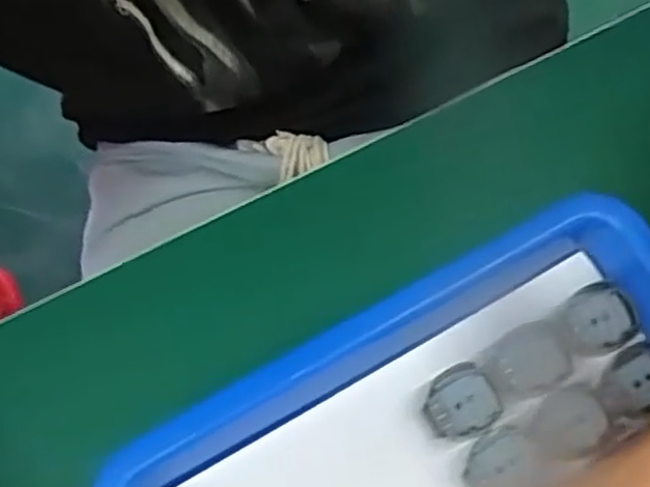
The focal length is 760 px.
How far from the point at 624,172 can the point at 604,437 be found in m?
0.141

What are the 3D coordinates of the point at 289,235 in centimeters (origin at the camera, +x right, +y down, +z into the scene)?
(-1.6, -0.4, 36.0)

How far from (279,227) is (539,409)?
152 mm

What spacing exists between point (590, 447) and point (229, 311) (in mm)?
167

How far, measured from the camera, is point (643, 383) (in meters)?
0.266

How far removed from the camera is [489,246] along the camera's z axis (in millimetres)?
283

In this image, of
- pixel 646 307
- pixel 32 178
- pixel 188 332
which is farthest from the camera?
pixel 32 178

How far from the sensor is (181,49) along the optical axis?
0.349 metres

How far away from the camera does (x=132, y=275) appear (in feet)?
1.090

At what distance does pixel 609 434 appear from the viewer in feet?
0.857

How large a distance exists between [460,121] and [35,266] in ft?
2.938

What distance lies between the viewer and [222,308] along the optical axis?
1.136 feet

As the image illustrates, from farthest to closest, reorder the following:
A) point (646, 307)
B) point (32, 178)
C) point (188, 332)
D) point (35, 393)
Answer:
point (32, 178) → point (188, 332) → point (35, 393) → point (646, 307)

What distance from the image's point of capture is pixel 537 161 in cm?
36.0

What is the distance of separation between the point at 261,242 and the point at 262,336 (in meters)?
0.044

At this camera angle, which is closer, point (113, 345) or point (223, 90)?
point (113, 345)

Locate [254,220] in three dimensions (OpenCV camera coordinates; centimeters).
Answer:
(-3.2, -1.1, 35.7)

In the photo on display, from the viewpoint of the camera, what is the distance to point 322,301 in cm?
35.7

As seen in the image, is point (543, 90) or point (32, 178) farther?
point (32, 178)

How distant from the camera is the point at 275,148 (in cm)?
43.8

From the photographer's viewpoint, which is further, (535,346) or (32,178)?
(32,178)

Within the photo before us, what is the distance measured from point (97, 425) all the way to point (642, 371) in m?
0.211

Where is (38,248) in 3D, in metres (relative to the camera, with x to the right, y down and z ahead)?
(-0.414, 0.007, 1.126)
